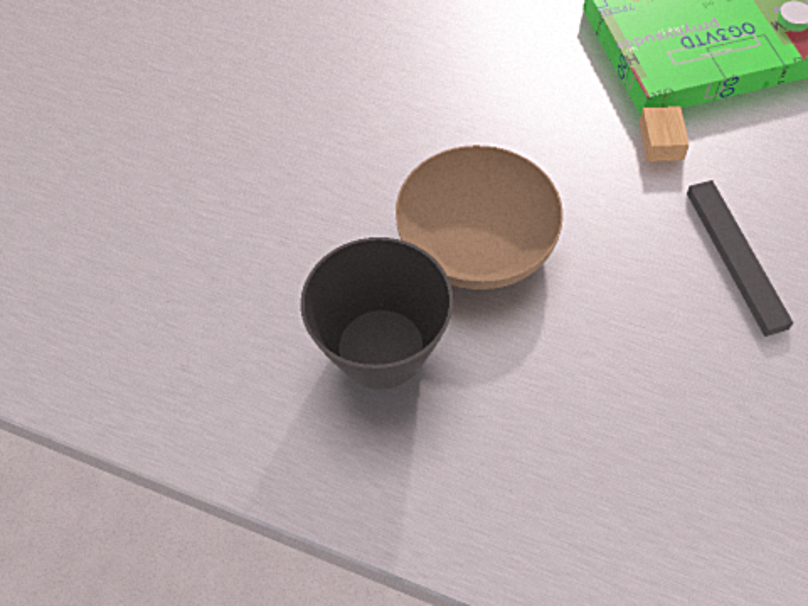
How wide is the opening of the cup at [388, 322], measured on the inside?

Approx. 9.2 centimetres

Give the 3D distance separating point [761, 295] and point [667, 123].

Approx. 15.9 centimetres

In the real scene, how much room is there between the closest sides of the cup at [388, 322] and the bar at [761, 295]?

Approx. 21.9 centimetres

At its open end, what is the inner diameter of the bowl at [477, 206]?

Approx. 11.6 centimetres

